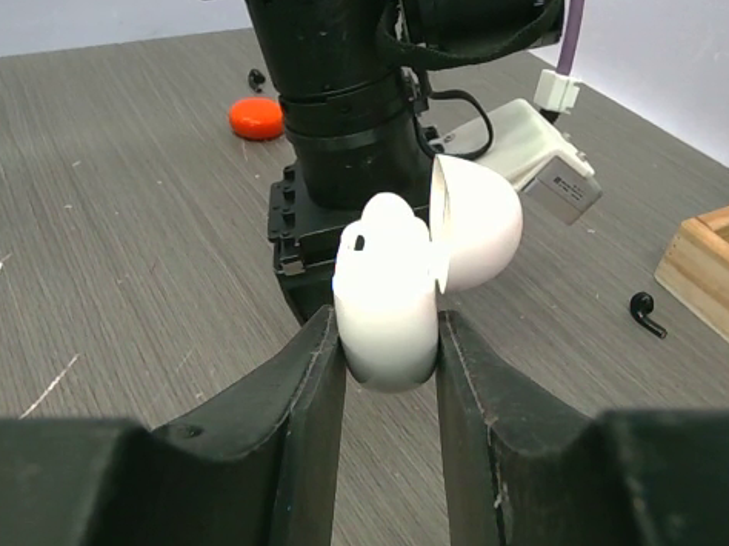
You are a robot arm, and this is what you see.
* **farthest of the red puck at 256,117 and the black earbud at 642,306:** red puck
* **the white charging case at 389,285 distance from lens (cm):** 11.4
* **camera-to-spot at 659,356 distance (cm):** 37.2
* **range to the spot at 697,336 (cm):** 38.7
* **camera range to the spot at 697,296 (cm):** 39.4
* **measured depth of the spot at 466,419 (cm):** 8.2
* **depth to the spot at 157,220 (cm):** 43.0
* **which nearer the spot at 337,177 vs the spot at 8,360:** spot at 337,177
